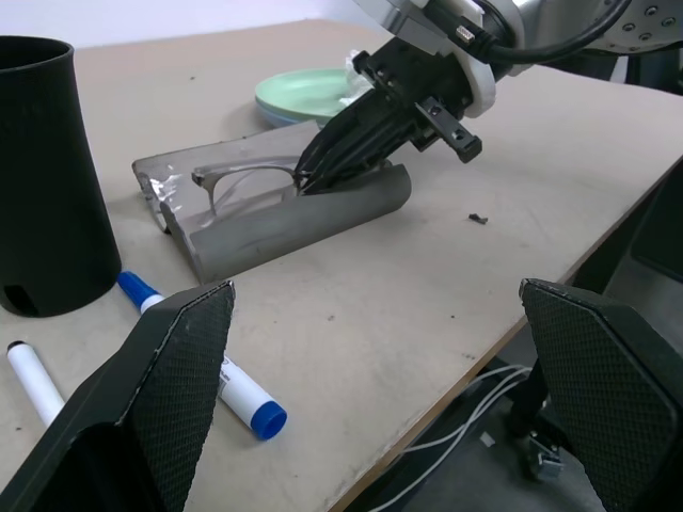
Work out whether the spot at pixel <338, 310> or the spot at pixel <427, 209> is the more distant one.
The spot at pixel <427, 209>
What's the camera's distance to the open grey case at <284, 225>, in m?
0.245 m
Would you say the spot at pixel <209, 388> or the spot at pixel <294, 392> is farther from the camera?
The spot at pixel <294, 392>
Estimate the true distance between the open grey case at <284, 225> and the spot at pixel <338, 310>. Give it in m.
0.063 m
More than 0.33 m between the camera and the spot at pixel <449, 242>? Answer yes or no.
No
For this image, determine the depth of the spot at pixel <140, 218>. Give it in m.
0.283 m
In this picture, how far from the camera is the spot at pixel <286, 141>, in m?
0.281 m
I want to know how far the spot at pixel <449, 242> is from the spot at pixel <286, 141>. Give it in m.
0.127 m
